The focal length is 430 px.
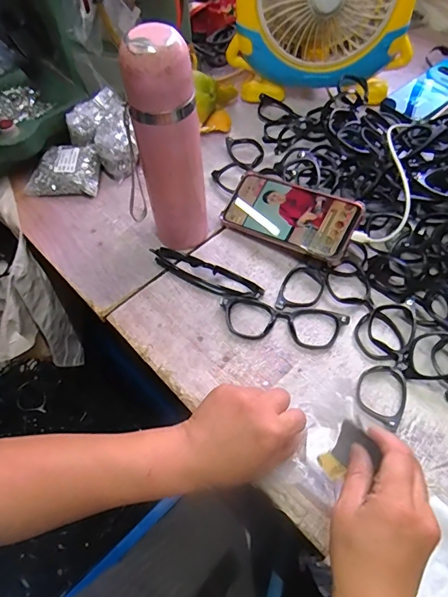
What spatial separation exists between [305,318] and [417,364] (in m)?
0.126

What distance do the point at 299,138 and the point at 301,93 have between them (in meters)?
0.124

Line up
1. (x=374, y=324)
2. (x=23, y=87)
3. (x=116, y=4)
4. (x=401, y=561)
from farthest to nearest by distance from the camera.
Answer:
(x=23, y=87), (x=116, y=4), (x=374, y=324), (x=401, y=561)

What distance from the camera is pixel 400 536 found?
27.2 cm

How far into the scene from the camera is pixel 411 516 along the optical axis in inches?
10.77

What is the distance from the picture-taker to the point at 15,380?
0.884 meters

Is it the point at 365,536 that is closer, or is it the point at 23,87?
the point at 365,536

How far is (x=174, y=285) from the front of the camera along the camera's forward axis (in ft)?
1.682

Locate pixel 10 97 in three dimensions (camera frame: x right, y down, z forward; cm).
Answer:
(-31.3, -29.5, 62.5)

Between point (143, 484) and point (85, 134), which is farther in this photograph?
point (85, 134)

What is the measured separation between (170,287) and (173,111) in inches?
7.85

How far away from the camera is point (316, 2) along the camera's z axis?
558 mm

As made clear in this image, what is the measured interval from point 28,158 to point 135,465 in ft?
1.541

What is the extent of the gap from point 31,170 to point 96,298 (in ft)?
0.807

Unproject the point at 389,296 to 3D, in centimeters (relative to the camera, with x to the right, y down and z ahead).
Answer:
(18.8, -0.3, 48.8)

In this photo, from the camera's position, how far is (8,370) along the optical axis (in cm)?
85.5

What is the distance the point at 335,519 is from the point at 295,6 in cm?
65.6

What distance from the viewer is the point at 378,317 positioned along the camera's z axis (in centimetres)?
46.9

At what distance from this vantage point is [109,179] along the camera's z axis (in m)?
0.610

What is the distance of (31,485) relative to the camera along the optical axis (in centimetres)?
30.6

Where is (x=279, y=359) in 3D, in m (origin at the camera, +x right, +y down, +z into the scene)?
(0.060, 0.066, 0.457)

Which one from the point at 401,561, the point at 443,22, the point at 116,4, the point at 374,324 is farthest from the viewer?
the point at 443,22

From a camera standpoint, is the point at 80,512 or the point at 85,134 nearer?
the point at 80,512
